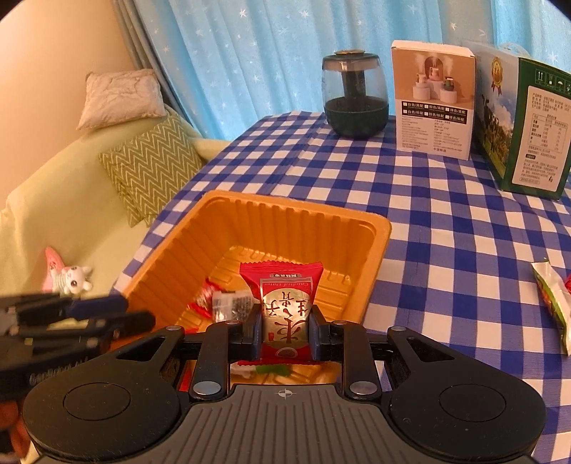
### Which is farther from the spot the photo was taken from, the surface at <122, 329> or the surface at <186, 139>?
surface at <186, 139>

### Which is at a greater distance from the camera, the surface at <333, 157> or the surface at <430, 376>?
surface at <333, 157>

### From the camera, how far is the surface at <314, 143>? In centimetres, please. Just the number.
47.8

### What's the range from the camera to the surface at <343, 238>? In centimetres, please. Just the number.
24.6

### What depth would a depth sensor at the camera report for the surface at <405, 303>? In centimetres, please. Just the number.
22.9

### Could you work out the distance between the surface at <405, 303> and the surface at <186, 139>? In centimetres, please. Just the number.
113.6

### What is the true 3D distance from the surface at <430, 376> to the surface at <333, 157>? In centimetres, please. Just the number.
41.9

